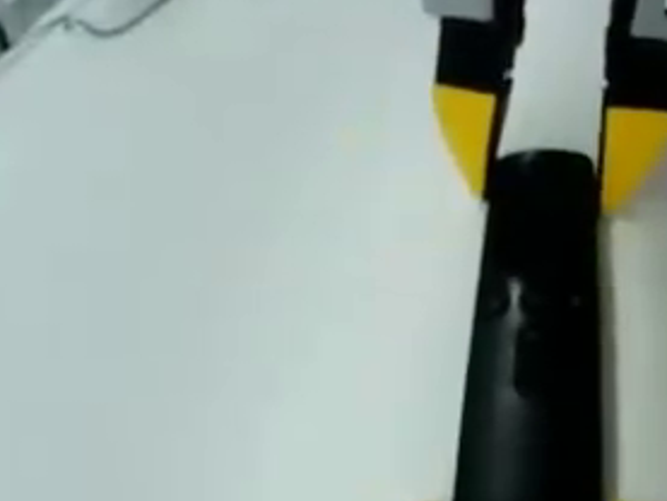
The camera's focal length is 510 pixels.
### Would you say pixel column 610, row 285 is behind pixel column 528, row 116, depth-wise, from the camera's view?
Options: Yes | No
No

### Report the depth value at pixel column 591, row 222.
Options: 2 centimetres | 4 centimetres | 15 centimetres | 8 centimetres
15 centimetres

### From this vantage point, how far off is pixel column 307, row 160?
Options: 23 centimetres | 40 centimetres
23 centimetres

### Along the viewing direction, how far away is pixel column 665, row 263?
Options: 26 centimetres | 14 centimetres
14 centimetres

